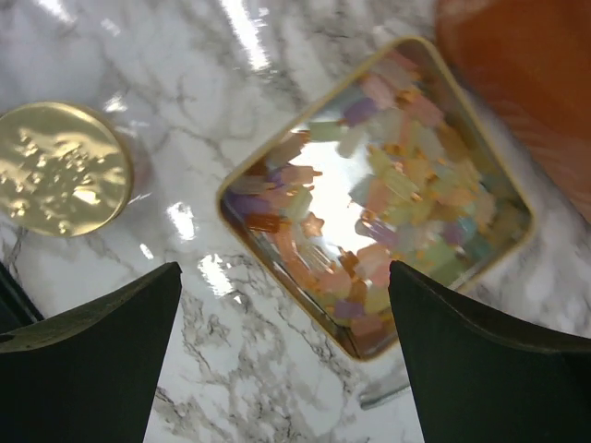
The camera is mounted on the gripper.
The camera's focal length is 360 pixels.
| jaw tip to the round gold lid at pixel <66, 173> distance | 6.3 in |
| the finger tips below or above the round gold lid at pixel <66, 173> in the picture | below |
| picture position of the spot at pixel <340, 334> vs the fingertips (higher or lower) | lower |
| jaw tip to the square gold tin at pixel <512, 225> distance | 9.3 in |
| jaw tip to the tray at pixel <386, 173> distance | 7.1 in |
